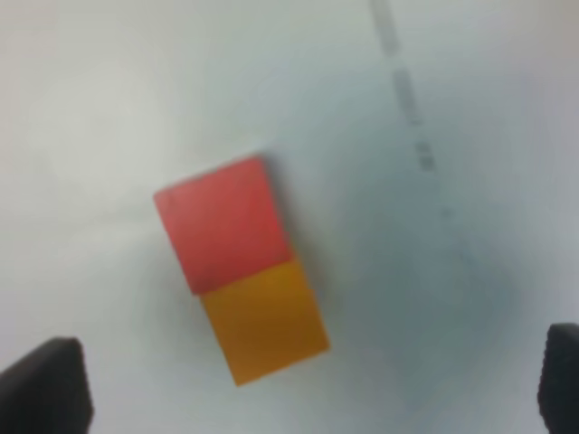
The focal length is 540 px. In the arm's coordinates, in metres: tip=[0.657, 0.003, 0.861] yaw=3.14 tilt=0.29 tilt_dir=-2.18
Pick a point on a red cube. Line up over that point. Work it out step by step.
Red cube: pixel (225, 221)
Going straight down, the gripper lands at: (262, 271)
Offset right in the picture ≈ -0.013 m
Offset up in the picture ≈ 0.018 m
Picture right, in the arm's axes = (cos(yaw), sin(yaw)) = (cos(3.14), sin(3.14)) = (-1.000, 0.002)
Picture up, in the arm's axes = (-sin(yaw), cos(yaw)) = (-0.002, -1.000)
Move = offset right × picture right + offset up × picture up = -0.013 × (-1.000, 0.002) + 0.018 × (-0.002, -1.000) = (0.013, -0.018) m
Target = tip + move = (0.657, 0.003) + (0.013, -0.018) = (0.670, -0.015) m
Length of the move = √(0.013² + (-0.018)²) = 0.022 m
Lined up to begin with (within 0.02 m)? 0.022 ≥ 0.02, so no
